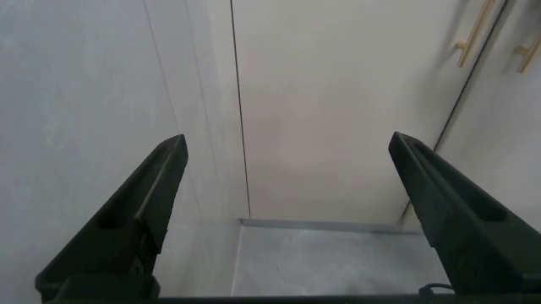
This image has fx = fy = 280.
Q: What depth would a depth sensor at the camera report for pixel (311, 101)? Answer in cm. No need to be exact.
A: 53 centimetres
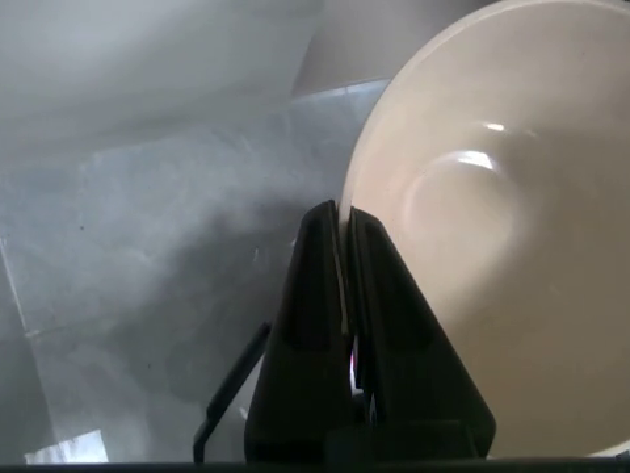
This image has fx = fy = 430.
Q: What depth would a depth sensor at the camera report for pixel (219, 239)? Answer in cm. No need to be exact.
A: 68 centimetres
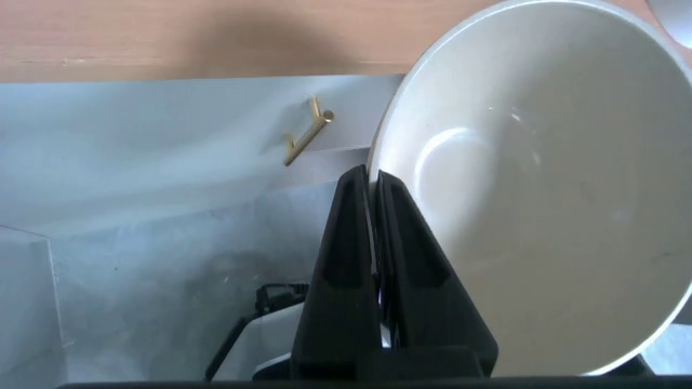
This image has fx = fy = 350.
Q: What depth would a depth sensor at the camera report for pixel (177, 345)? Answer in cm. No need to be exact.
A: 84 centimetres
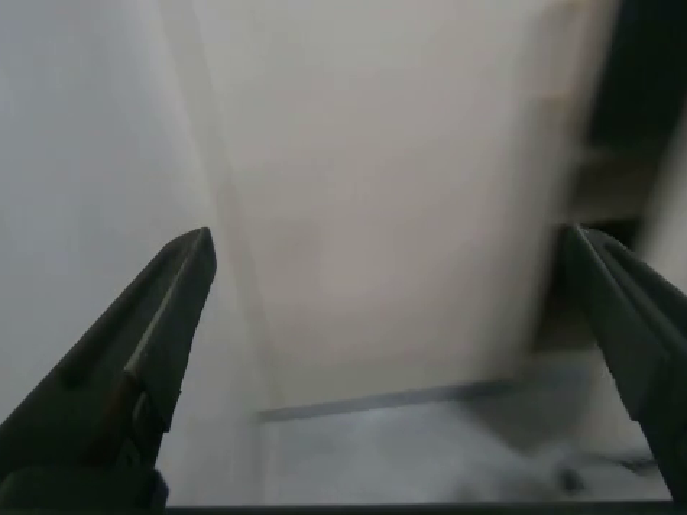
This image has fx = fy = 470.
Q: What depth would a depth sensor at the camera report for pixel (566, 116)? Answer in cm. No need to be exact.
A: 49 centimetres
